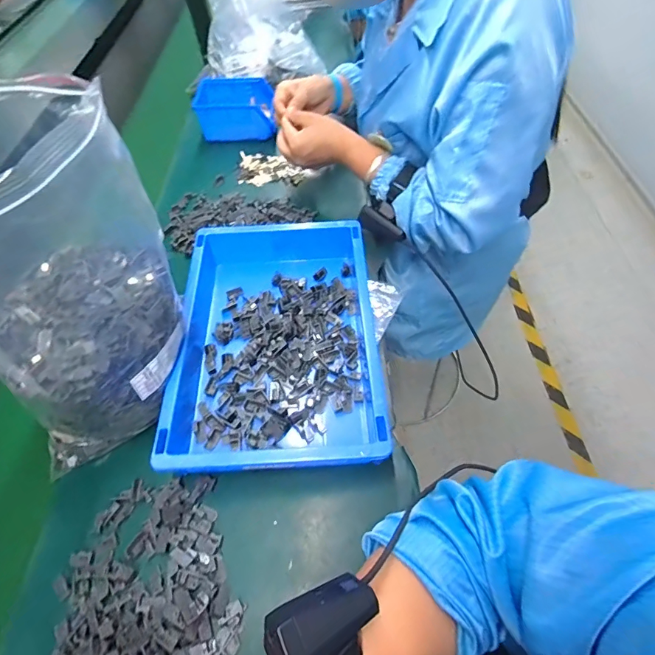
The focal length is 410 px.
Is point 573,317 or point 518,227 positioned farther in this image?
point 573,317

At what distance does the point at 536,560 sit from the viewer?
0.853 ft

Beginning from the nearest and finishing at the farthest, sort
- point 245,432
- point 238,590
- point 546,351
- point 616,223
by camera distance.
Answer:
point 238,590, point 245,432, point 546,351, point 616,223

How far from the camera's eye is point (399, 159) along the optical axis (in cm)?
55.9

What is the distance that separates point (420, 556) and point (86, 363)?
0.981 ft

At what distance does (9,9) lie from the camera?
4.584 ft

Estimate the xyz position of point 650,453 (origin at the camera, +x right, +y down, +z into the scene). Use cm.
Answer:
(87.2, 33.9, 110.9)

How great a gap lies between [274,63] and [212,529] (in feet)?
2.799

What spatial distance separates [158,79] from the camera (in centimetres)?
100.6

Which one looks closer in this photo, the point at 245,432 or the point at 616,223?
the point at 245,432

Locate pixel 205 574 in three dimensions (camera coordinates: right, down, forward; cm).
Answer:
(-10.5, 21.3, 35.4)

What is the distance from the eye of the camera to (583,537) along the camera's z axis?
249 millimetres

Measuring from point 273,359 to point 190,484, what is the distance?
15.1cm

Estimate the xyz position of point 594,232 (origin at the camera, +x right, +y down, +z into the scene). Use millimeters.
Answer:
(1096, -390, 1691)

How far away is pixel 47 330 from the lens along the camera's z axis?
0.343 metres

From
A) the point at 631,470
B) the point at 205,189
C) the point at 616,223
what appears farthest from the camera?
the point at 616,223

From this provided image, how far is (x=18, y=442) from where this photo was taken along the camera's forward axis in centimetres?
49.0

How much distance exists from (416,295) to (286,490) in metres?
0.439

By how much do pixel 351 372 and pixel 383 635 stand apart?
0.778 ft

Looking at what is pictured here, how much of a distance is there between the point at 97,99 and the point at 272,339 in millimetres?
272

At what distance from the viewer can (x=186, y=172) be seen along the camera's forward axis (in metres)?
0.705

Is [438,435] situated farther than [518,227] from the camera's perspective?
Yes

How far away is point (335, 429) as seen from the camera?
16.39 inches
